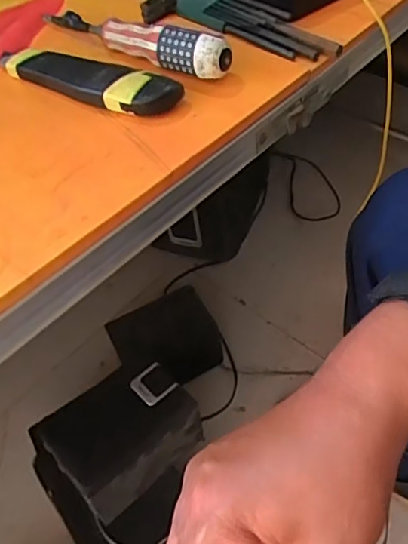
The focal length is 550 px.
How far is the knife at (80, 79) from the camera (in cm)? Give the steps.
Opposite edges: (0, 60), (179, 103)
Real size parallel to the image plane ~ 13.5 cm
Size in the image = sqrt((179 - 0)**2 + (103 - 60)**2) = 184 px
Distance = focal length * real size / size in the image = 550 * 13.5 / 184 = 40.4 cm
